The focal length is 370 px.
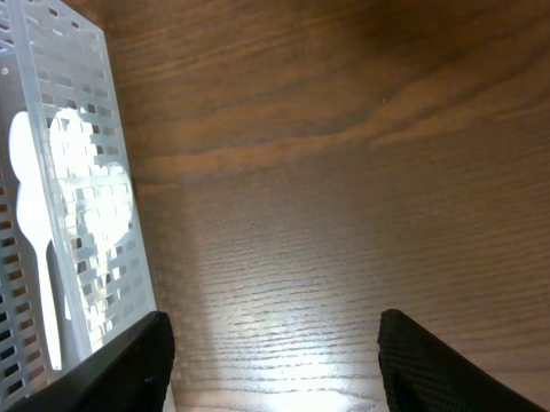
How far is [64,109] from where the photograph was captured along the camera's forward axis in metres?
0.225

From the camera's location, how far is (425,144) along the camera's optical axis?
0.787 ft

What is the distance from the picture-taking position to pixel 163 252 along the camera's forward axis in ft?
0.929

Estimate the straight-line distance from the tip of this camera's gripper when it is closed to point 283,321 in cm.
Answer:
18.5

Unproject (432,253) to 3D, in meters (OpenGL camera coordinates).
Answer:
(0.104, -0.031, -0.247)

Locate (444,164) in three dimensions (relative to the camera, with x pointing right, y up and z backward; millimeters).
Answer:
(108, 27, -239)

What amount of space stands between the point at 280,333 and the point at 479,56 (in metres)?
0.227

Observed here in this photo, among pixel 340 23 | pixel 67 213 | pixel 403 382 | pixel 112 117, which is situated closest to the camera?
pixel 403 382

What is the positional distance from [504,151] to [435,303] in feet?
0.352

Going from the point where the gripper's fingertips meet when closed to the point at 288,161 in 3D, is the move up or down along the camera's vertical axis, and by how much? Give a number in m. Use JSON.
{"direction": "up", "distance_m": 0.065}

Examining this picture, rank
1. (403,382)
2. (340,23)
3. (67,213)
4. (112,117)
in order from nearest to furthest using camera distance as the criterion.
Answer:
(403,382), (67,213), (340,23), (112,117)

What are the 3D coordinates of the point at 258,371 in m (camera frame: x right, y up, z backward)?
(-0.013, -0.125, -0.281)

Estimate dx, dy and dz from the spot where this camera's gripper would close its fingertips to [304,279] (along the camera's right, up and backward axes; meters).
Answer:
(0.022, -0.018, -0.171)

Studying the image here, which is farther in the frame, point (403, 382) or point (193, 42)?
point (193, 42)

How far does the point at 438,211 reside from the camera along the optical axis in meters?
0.243

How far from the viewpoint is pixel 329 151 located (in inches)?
9.90

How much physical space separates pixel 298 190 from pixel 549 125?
0.520 ft

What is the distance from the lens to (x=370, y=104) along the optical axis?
0.797ft

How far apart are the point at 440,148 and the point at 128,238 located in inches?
8.75

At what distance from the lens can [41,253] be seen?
29.6cm

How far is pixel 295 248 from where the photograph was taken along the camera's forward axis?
264 millimetres

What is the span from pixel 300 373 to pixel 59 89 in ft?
0.824

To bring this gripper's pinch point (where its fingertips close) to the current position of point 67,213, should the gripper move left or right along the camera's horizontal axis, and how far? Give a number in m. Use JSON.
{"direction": "left", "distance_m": 0.121}

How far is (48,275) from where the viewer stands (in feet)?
0.978

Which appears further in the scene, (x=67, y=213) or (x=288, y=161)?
(x=288, y=161)

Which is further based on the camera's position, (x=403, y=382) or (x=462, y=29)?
(x=462, y=29)

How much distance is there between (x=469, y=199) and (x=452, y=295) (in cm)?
6.5
